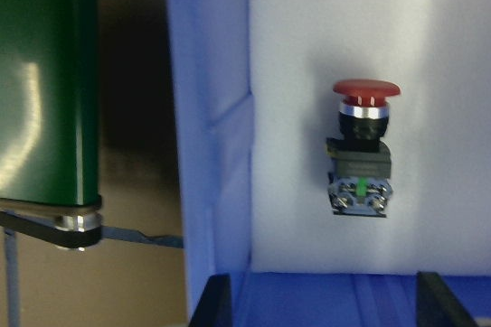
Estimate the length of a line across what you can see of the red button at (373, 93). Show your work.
Real size: about 3.5 cm
Endpoints: (333, 90), (396, 95)
Size in the image = sqrt((396 - 333)^2 + (95 - 90)^2) = 63 px
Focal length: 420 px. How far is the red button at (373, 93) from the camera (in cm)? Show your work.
Distance from the camera = focal length * real size / size in the image = 420 * 3.5 / 63 = 23.3 cm
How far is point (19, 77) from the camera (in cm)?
23.0
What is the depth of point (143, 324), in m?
0.34
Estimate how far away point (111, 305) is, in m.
0.34
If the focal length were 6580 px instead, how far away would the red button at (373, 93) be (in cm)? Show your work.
Distance from the camera = focal length * real size / size in the image = 6580 * 3.5 / 63 = 365.6 cm
